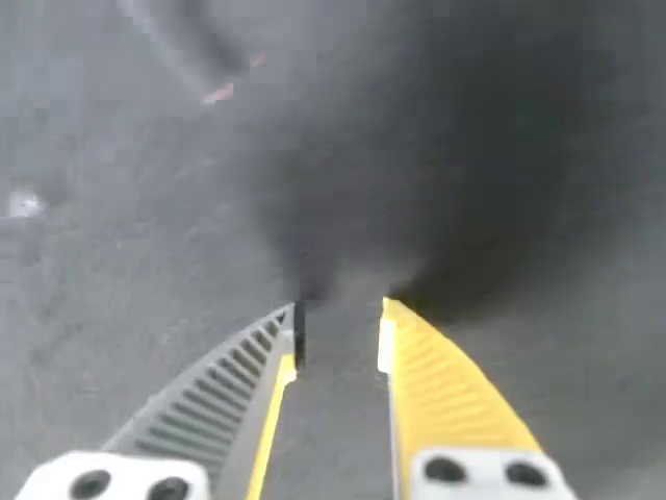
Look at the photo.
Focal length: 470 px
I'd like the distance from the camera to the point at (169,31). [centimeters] 8.1 cm
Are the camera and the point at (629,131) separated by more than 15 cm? No
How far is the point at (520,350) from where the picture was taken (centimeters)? 14.3 cm
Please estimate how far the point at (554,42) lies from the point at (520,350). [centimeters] 9.1 cm
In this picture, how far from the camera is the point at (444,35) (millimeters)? 84 mm
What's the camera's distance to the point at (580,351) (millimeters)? 145 mm
